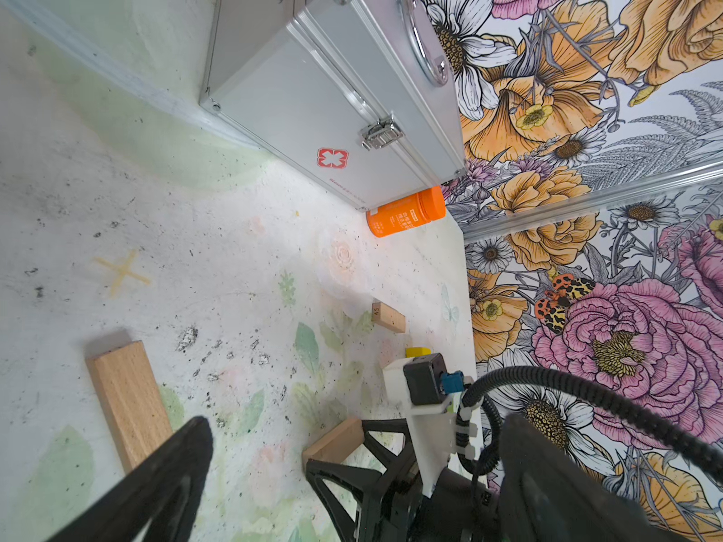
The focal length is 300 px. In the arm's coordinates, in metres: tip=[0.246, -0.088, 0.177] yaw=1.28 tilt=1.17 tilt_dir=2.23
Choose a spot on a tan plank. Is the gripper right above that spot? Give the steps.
Tan plank: pixel (123, 379)
Going straight down, the gripper lands at: (139, 417)
Error right in the image ≈ -0.012 m
Error up in the image ≈ 0.020 m
Image right, in the arm's axes = (cos(yaw), sin(yaw)) = (cos(1.28), sin(1.28)) = (0.287, 0.958)
Image up, in the arm's axes = (-sin(yaw), cos(yaw)) = (-0.958, 0.287)
Move = error right × image right + error up × image up = -0.012 × (0.287, 0.958) + 0.020 × (-0.958, 0.287) = (-0.023, -0.006) m
New position = tip + move = (0.246, -0.088) + (-0.023, -0.006) = (0.223, -0.094) m
Length of the move = √((-0.023)² + (-0.006)²) = 0.024 m
Lined up (within 0.02 m)? 0.024 ≥ 0.02, so no
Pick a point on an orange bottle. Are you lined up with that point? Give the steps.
Orange bottle: pixel (412, 211)
Going straight down, the gripper lands at: (139, 417)
Error right in the image ≈ 0.265 m
Error up in the image ≈ 0.233 m
Image right, in the arm's axes = (cos(yaw), sin(yaw)) = (cos(1.28), sin(1.28)) = (0.287, 0.958)
Image up, in the arm's axes = (-sin(yaw), cos(yaw)) = (-0.958, 0.287)
Move = error right × image right + error up × image up = 0.265 × (0.287, 0.958) + 0.233 × (-0.958, 0.287) = (-0.147, 0.321) m
New position = tip + move = (0.246, -0.088) + (-0.147, 0.321) = (0.099, 0.233) m
Length of the move = √((-0.147)² + 0.321²) = 0.353 m
Lined up (within 0.02 m)? 0.353 ≥ 0.02, so no
